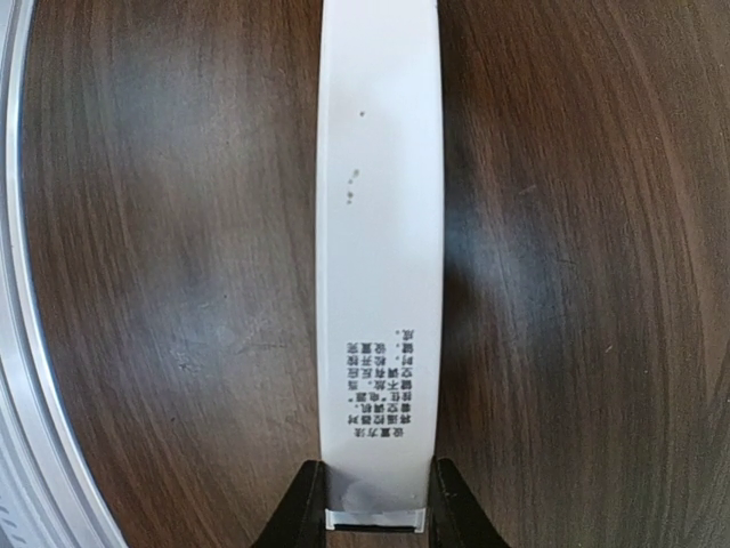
need distance the point at (67, 79) to the point at (597, 192)
Answer in mm. 207
From this vantage point, how far off is the point at (439, 217) in mm? 84
Tell me the distance between the camera and the point at (285, 120). Answer in mm. 111
how far apart the point at (51, 407) and the point at (533, 95)
Answer in mm. 226
Between the point at (90, 62) and the point at (439, 217), how far is it in mm? 150
What's the depth to the point at (533, 95) in mm? 107
Is it more than 200mm from the camera to the point at (597, 192)? True or false? False
Is the gap between the camera and the point at (51, 407) smaller than 55mm? True or false? False
